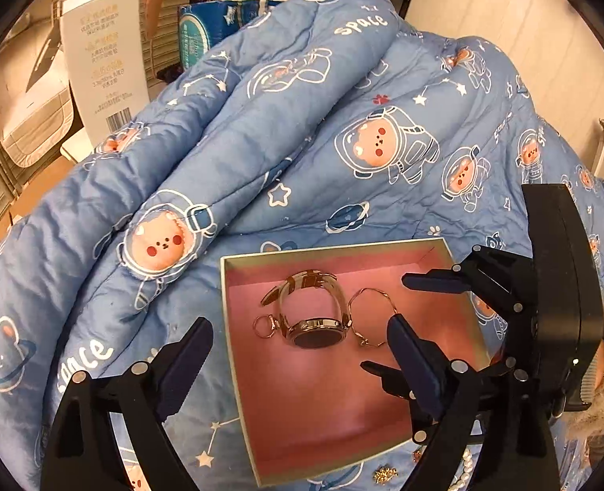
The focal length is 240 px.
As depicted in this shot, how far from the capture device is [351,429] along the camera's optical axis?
14.7 cm

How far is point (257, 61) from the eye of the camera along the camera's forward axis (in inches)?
8.30

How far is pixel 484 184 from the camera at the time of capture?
27.6 cm

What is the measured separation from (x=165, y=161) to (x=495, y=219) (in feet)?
1.451

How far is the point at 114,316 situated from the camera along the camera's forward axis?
120 mm

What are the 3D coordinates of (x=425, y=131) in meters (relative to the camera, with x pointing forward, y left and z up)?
(0.195, -0.119, 0.111)

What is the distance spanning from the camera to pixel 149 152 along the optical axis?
5.90 inches

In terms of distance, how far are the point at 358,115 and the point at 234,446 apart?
310 millimetres

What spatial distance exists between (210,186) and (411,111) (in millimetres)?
193

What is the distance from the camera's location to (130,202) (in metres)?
0.142

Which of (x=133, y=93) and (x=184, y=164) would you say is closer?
(x=184, y=164)

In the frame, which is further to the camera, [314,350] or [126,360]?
[314,350]

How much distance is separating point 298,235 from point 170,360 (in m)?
0.174

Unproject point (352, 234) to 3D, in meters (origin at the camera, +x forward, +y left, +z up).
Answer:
(0.249, -0.052, 0.011)

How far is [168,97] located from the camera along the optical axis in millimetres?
189

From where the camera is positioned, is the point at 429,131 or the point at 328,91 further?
the point at 429,131

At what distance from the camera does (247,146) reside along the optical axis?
0.163m

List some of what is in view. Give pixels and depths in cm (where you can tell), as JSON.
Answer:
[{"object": "thin wavy bangle", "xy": [375, 313]}, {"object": "pink-lined box", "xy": [228, 300]}, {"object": "watch", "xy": [315, 325], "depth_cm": 15.4}, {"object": "blue astronaut-bear quilt", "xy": [301, 142], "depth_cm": 19.8}, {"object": "small ring", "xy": [264, 325]}]
